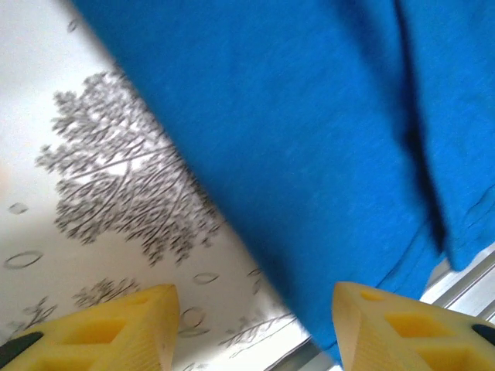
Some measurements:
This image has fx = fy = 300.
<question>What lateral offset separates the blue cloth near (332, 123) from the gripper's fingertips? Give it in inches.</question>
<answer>1.1 inches right.</answer>
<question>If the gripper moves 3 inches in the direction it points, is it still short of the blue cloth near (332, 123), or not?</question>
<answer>no</answer>
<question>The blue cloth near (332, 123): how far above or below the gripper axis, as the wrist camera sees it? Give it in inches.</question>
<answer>It's 1.8 inches up.</answer>
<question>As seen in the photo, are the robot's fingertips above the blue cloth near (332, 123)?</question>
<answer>No.</answer>
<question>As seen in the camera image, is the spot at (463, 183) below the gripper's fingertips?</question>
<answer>No.</answer>
